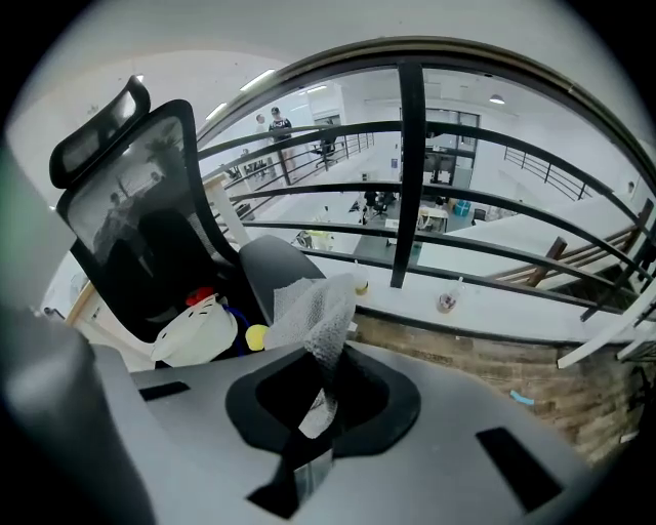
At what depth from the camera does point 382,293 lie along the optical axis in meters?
0.735

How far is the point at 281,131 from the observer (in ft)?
5.079

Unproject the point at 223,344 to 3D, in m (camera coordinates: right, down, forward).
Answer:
(-0.246, 0.184, 0.299)

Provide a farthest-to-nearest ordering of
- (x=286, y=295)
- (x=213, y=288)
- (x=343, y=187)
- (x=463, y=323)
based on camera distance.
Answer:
(x=463, y=323), (x=343, y=187), (x=213, y=288), (x=286, y=295)

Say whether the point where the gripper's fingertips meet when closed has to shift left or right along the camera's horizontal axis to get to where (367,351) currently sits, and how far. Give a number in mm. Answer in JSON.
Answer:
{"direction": "right", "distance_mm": 29}

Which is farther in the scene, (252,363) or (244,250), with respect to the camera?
(244,250)

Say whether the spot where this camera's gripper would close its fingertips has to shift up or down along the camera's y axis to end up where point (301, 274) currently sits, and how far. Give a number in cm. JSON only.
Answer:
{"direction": "up", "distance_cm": 4.2}

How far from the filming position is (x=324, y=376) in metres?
0.089

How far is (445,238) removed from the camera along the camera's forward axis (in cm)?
47.2

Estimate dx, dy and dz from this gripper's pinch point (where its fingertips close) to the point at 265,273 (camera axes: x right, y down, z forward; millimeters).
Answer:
(-79, -42, 96)

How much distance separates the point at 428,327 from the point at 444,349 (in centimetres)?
12.8

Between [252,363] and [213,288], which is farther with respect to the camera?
[213,288]

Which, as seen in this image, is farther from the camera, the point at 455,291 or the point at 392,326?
the point at 392,326

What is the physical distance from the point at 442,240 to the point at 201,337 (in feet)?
2.458

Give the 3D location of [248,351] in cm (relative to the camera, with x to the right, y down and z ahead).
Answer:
(-18.0, 19.2, 29.8)

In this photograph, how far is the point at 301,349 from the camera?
3.27 inches

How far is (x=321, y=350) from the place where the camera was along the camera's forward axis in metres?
0.085

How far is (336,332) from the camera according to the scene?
9.1 centimetres

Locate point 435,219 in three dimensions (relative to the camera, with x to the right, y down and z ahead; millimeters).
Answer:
(3348, -1430, 4288)

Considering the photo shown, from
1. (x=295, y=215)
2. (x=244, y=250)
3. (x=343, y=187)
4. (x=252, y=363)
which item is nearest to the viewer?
(x=252, y=363)

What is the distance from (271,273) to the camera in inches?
7.85

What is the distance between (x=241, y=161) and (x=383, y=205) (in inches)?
196.10

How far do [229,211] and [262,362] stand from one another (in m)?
0.717

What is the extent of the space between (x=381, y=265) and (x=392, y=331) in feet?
1.063

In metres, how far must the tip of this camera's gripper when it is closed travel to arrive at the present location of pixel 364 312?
0.686

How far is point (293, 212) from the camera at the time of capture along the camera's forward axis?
188.3 cm

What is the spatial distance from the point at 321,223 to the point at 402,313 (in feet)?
1.829
